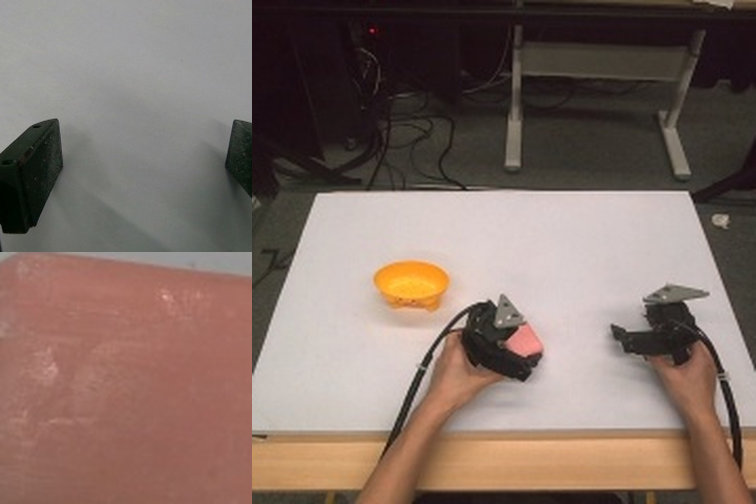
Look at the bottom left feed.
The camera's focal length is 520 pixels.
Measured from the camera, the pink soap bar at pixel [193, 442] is 7cm away.
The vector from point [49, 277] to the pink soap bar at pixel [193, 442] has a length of 4cm.
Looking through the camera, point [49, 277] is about 8cm away.
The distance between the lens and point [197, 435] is 7cm.
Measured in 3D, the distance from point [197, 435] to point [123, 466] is 1cm.
